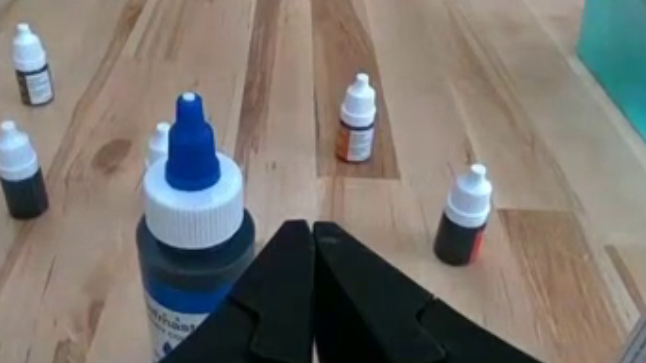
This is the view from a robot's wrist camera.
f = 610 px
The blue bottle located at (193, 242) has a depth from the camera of 16.3 cm.
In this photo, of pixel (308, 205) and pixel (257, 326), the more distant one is pixel (308, 205).
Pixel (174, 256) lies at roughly 16.6 cm from the camera.
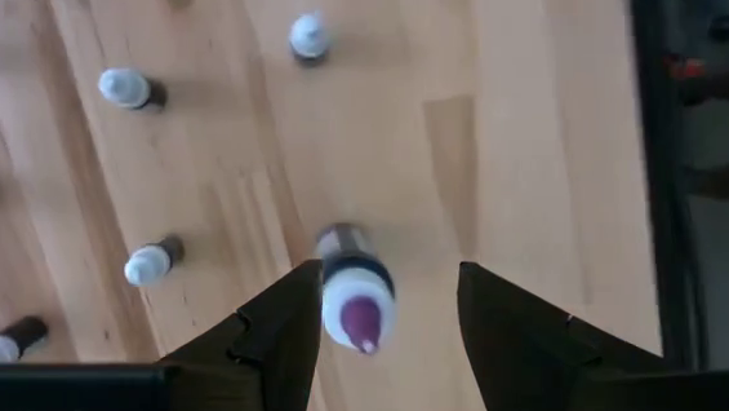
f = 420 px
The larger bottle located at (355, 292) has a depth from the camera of 15.1 cm.
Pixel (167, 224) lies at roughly 23.4 cm from the camera.
